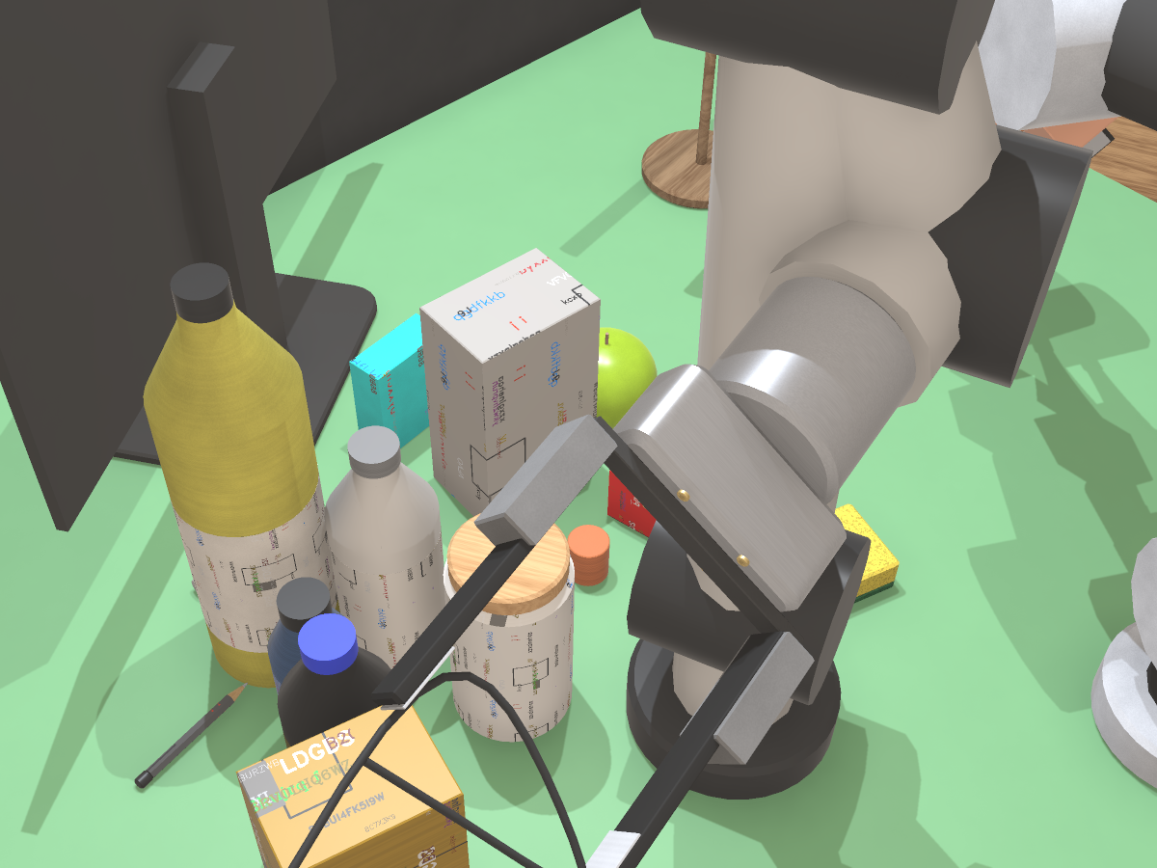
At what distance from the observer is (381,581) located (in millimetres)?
886

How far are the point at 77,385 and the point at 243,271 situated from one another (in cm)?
19.4

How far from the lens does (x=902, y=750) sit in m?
0.936

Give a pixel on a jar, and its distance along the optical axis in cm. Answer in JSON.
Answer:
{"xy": [515, 637], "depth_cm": 84.8}

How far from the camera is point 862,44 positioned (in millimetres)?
503

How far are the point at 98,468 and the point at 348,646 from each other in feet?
0.892

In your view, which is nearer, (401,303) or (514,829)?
(514,829)

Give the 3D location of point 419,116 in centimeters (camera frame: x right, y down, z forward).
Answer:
(-15.1, -30.3, 140.1)

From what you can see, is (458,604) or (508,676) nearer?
(458,604)

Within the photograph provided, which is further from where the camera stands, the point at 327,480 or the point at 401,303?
the point at 401,303

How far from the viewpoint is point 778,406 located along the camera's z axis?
54.0 cm

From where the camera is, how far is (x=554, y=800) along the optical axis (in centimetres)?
49.9

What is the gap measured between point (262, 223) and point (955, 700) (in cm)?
59.1

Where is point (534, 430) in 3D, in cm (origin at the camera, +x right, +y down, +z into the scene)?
(-3.0, -0.2, 101.5)

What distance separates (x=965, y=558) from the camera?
41.12 inches

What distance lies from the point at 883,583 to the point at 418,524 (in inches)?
13.40

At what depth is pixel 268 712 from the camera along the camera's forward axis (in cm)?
94.8

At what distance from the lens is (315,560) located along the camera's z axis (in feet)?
2.961
